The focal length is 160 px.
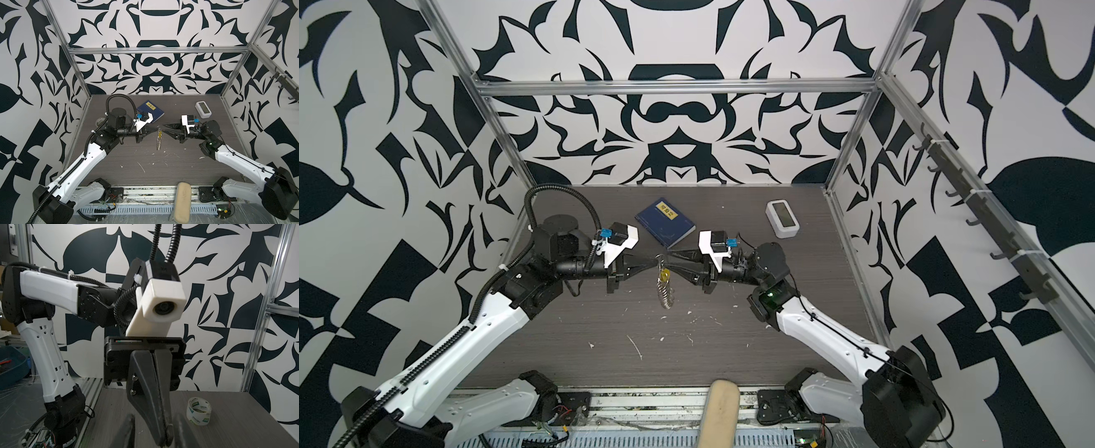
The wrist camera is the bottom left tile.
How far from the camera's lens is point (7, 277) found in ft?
1.106

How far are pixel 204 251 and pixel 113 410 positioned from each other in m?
0.699

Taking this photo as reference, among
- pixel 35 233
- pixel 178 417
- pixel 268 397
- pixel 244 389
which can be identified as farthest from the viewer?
pixel 244 389

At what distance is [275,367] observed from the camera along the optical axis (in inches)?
25.87

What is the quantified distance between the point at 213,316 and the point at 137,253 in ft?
1.413

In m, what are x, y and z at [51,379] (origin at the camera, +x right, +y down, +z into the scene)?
(-0.238, 0.100, 0.392)

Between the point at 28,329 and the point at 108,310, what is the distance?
238 millimetres

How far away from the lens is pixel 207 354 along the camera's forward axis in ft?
2.531

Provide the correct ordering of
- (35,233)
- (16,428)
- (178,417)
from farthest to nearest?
(35,233)
(16,428)
(178,417)

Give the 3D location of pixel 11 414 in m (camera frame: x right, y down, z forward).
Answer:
(-0.450, 0.240, 0.533)

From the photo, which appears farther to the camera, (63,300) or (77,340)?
(77,340)

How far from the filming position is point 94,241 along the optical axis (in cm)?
61.1

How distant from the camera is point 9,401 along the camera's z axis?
0.586m

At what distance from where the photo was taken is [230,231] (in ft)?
2.040

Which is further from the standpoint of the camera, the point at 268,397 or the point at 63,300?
the point at 268,397

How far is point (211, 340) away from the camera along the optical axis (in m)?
0.750

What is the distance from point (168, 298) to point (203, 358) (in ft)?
2.357

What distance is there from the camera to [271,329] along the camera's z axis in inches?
26.92

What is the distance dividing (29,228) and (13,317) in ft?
1.420

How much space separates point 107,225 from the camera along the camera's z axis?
0.598m

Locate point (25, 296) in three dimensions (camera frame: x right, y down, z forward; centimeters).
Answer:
(-27.1, -8.2, 35.0)

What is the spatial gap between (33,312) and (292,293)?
2.884ft

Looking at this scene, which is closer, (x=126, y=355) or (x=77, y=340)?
(x=126, y=355)
